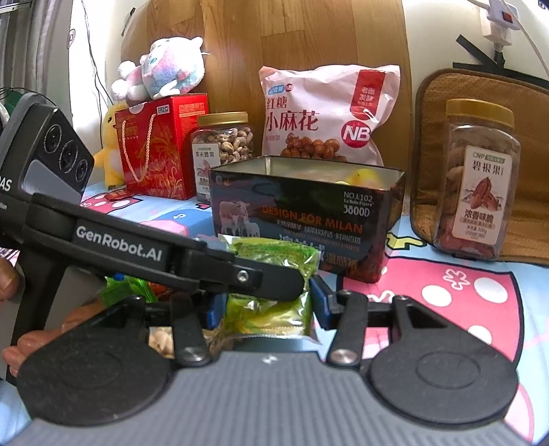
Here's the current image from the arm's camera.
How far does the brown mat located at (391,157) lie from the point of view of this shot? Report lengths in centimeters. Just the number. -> No brown mat visible.
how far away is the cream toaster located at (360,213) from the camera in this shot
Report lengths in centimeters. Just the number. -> Cream toaster not visible.
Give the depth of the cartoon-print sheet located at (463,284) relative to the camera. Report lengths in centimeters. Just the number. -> 18.5
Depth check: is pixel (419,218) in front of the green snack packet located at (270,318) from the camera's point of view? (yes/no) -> No.
